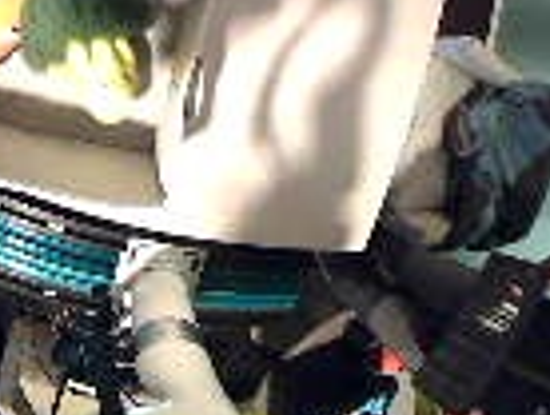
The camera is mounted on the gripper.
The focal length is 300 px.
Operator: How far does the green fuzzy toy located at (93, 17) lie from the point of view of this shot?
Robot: I'd estimate 20.9 cm.
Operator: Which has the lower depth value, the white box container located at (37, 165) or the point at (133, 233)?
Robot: the white box container located at (37, 165)
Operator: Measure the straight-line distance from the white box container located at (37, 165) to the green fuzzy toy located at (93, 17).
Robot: Straight line: 15.2 cm.
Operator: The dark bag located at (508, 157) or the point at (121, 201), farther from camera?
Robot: The dark bag located at (508, 157), it's more distant.
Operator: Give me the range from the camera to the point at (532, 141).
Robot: That's 107.3 cm.
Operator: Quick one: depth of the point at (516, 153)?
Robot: I'd estimate 112.9 cm.
